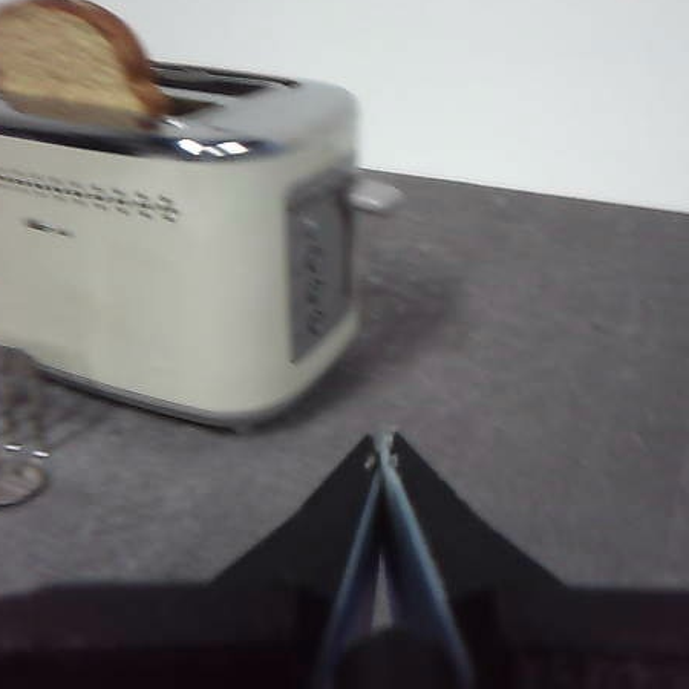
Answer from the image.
- Measure the gap from the fingertips to the toaster seen at (141, 244). Answer in cm.
- My estimate: 26.8 centimeters.
- how far sideways is the button seen at (374, 195) from the tool tip
Answer in cm.
- Something like 0.5 centimeters to the left.
- How far to go forward till I'm level with the button seen at (374, 195) in cm?
- Something like 29.0 centimeters.
